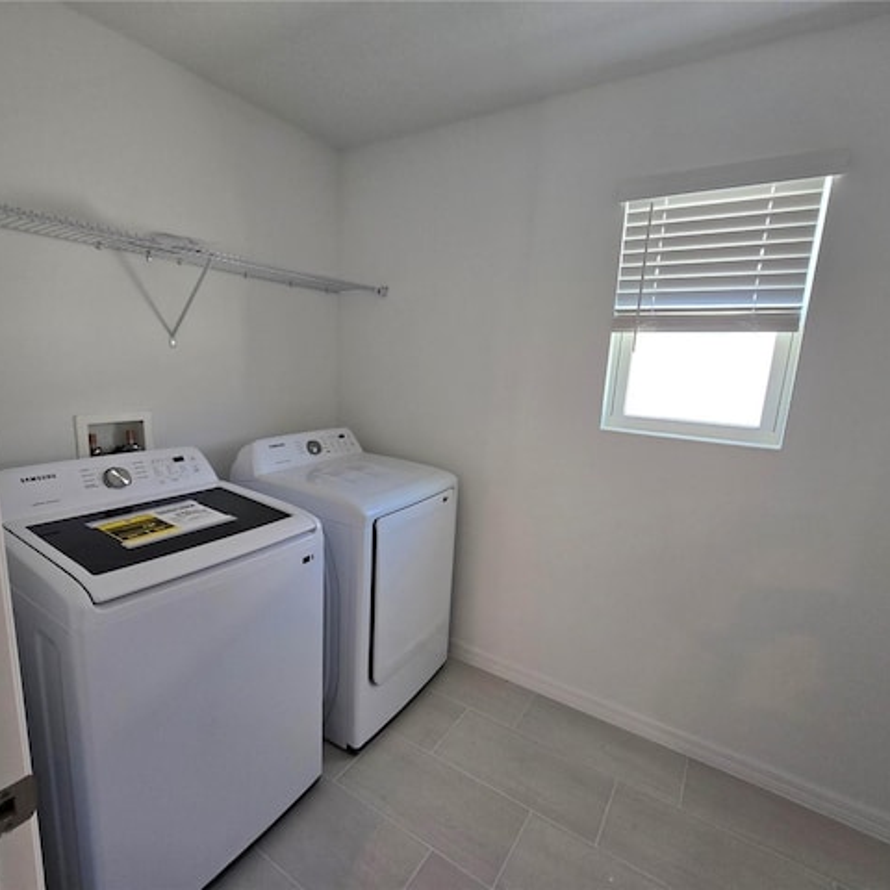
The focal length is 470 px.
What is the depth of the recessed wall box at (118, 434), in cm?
164.3
